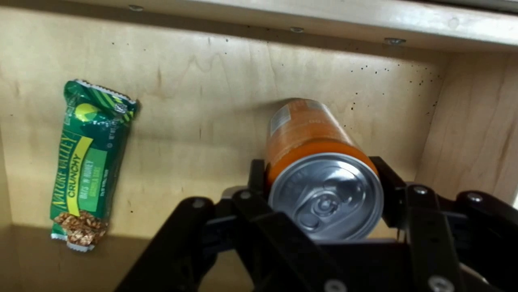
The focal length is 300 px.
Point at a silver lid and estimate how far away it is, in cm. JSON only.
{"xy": [326, 192], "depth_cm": 13.9}
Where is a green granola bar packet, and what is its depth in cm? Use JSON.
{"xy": [101, 110], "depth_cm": 21.6}
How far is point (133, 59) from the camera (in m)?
0.22
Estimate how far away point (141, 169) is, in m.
0.25
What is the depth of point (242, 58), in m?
0.22
